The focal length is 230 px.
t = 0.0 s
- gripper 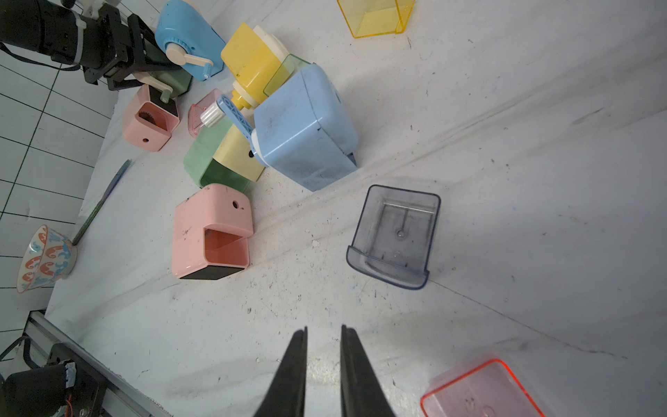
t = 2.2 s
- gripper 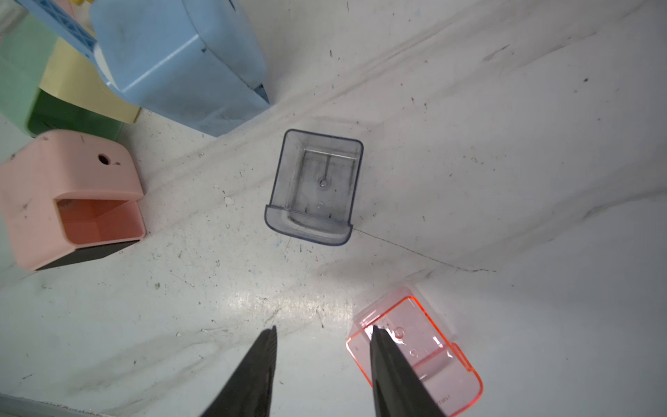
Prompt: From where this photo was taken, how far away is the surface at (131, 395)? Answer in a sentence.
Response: The z-distance from the camera to the surface at (131, 395) is 207mm.

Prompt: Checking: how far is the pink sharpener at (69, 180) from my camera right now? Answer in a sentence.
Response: The camera is separated from the pink sharpener at (69, 180) by 151mm.

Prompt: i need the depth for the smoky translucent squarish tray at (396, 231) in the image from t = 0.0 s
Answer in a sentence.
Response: The smoky translucent squarish tray at (396, 231) in the image from t = 0.0 s is at a depth of 186mm.

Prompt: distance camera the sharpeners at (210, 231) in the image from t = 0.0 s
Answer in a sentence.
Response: The z-distance from the camera to the sharpeners at (210, 231) in the image from t = 0.0 s is 221mm.

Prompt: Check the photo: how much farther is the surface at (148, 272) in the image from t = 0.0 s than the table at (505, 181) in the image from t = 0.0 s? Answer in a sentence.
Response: The surface at (148, 272) in the image from t = 0.0 s sits deeper in the scene than the table at (505, 181) in the image from t = 0.0 s, by 178mm.

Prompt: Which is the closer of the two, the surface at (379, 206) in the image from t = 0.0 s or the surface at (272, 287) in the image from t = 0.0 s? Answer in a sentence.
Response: Looking at the surface at (379, 206) in the image from t = 0.0 s and the surface at (272, 287) in the image from t = 0.0 s, the camera sits closer to the surface at (379, 206) in the image from t = 0.0 s.

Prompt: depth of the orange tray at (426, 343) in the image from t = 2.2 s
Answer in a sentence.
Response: The camera depth at the orange tray at (426, 343) in the image from t = 2.2 s is 159mm.

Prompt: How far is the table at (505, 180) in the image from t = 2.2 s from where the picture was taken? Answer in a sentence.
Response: The estimated depth of the table at (505, 180) in the image from t = 2.2 s from the camera is 148mm.

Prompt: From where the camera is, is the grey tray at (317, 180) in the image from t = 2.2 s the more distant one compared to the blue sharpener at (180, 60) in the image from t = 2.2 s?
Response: Yes

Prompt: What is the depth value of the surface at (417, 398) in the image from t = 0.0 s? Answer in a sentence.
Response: The z-distance from the camera to the surface at (417, 398) in the image from t = 0.0 s is 155mm.

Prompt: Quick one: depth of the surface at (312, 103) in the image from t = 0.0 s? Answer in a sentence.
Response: The distance from the camera to the surface at (312, 103) in the image from t = 0.0 s is 154mm.

